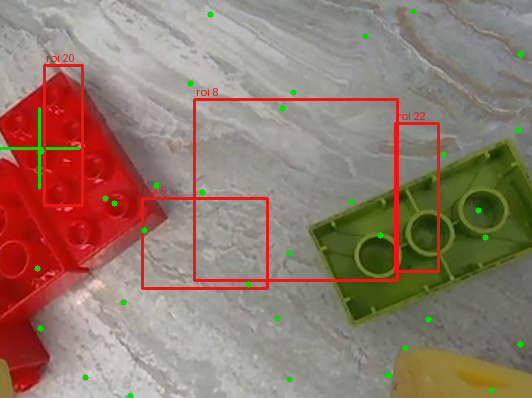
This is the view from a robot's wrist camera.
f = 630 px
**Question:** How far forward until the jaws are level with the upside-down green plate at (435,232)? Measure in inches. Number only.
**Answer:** 3.3

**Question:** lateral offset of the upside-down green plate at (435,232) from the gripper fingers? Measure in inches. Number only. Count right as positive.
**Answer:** 2.7

